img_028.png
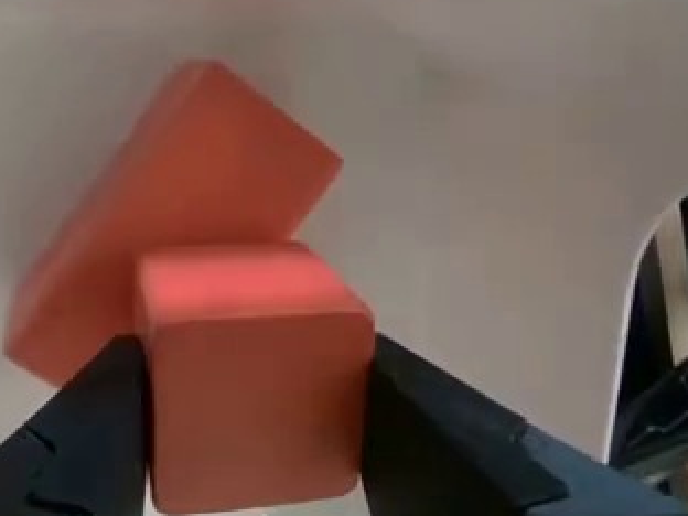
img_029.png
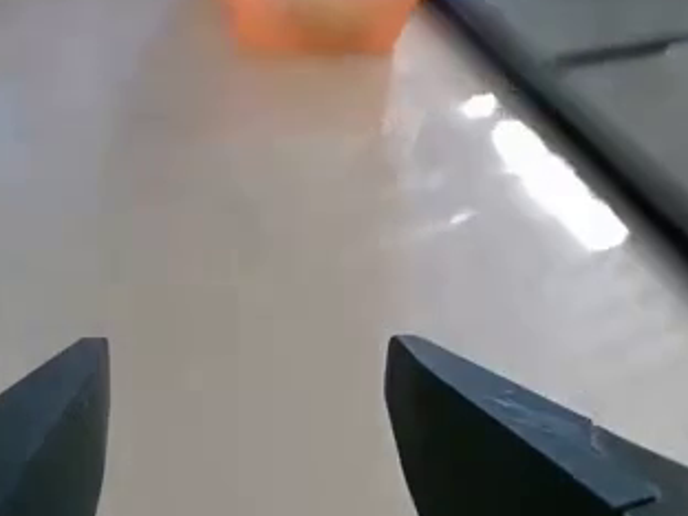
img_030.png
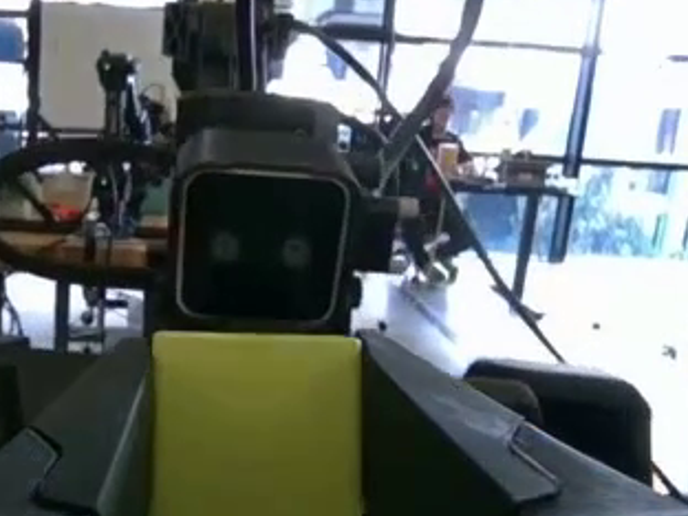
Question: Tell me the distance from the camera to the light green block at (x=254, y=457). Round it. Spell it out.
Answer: ten centimetres

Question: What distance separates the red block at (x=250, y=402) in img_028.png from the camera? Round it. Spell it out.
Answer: nine centimetres

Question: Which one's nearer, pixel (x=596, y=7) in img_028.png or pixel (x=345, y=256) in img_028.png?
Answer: pixel (x=596, y=7) in img_028.png

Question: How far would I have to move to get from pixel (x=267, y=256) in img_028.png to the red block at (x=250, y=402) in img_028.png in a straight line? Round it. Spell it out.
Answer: two centimetres

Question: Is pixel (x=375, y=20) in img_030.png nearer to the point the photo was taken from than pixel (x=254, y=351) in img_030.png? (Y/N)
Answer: N

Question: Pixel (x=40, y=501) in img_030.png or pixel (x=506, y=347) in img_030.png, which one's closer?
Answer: pixel (x=40, y=501) in img_030.png

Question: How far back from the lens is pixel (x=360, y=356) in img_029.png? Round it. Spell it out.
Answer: thirty-two centimetres

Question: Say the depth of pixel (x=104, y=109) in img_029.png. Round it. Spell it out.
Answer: thirty-eight centimetres

